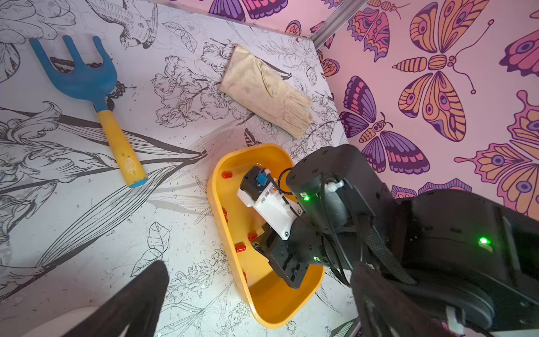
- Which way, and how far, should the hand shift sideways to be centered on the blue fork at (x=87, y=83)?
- 227 mm left.
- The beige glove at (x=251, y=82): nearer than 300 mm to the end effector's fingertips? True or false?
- False.
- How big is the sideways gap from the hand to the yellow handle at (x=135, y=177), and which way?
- 164 mm left.
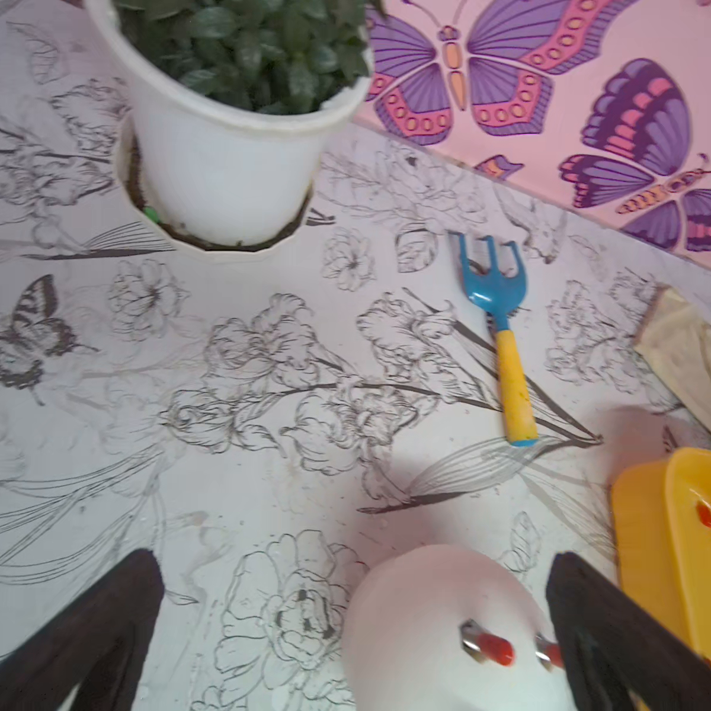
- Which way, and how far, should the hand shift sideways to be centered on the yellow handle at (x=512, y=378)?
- 144 mm right.
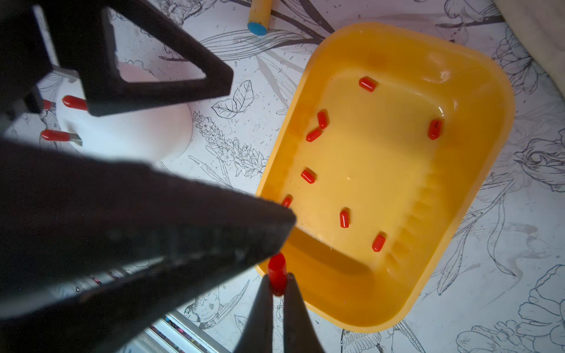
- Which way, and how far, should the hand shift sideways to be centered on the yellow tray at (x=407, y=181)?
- 144 mm right.
